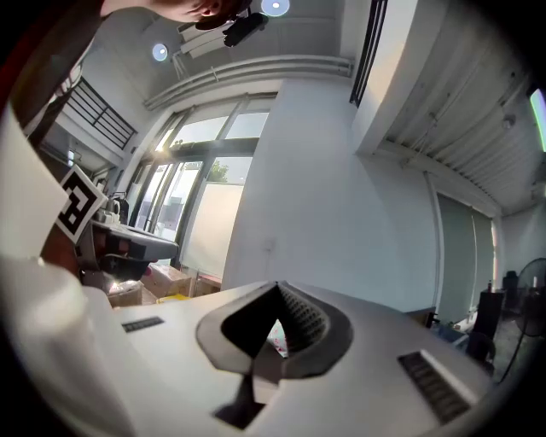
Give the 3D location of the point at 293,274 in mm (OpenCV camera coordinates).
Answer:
(136, 482, 1018)

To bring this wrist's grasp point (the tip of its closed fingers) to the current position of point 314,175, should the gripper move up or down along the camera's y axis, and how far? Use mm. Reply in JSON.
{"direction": "up", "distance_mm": 475}

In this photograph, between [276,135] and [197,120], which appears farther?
[197,120]

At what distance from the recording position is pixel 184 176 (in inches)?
72.94

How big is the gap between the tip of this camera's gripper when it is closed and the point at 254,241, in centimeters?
104.9

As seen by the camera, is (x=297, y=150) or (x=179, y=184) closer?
(x=297, y=150)

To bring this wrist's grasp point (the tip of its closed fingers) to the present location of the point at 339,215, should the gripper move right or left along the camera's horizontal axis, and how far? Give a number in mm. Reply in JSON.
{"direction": "right", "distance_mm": 572}

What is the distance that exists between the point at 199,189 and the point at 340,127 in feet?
7.19

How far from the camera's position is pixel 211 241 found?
4.957 ft

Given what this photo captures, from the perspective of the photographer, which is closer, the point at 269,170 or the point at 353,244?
the point at 353,244

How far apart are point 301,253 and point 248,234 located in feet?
1.63

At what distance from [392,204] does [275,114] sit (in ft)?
6.22

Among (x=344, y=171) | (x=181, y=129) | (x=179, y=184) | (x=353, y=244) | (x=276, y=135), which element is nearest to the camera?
(x=353, y=244)

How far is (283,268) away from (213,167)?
5.931ft

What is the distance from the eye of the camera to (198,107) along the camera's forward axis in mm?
2501

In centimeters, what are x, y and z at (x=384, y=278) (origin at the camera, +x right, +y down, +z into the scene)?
(98.4, 57.1, 91.5)

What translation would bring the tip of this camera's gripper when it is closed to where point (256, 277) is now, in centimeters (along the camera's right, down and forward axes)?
(-17.6, 47.2, 93.0)

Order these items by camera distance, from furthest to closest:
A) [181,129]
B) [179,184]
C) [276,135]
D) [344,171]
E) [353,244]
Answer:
[181,129] > [179,184] > [276,135] > [344,171] > [353,244]

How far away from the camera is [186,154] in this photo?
77.49 inches

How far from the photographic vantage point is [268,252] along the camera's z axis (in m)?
1.09

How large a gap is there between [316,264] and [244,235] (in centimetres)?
68.4

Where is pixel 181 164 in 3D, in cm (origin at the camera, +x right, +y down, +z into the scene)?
(-177.2, -96.8, 194.3)

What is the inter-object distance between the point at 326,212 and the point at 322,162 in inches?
22.02

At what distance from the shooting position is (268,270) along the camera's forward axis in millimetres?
1045

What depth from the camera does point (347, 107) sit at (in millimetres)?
1540

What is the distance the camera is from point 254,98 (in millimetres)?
2327

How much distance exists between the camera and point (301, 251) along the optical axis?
1065mm
